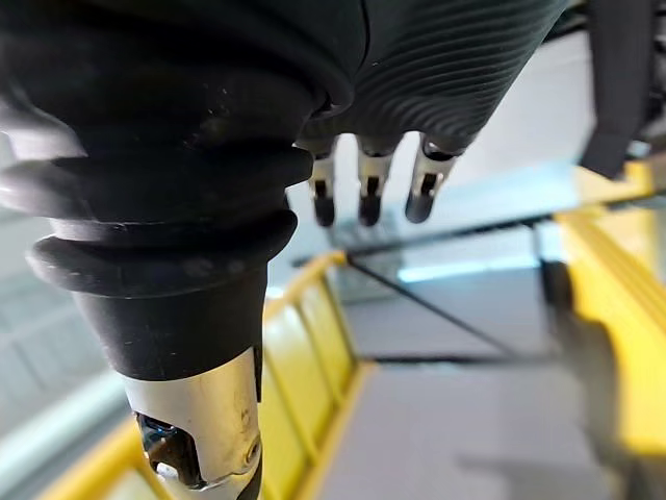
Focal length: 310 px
In this image, the depth of pixel (257, 369) is roughly 3.3 inches.
Pixel (249, 215) sits 2.5 inches from the camera.
From where the picture was taken, pixel (404, 96) is about 3.3 inches away.
Of pixel (127, 319) and pixel (380, 154), the one with the larger depth is pixel (380, 154).
The camera depth at pixel (127, 335) is 2.5 inches.
Pixel (379, 173) is at a depth of 5.9 inches.
